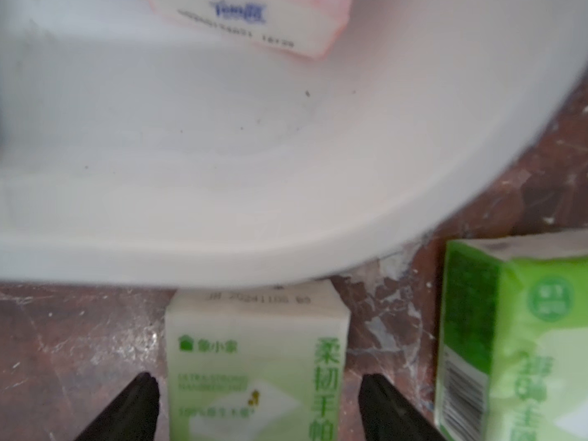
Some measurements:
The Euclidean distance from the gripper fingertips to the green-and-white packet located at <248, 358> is 2 cm.
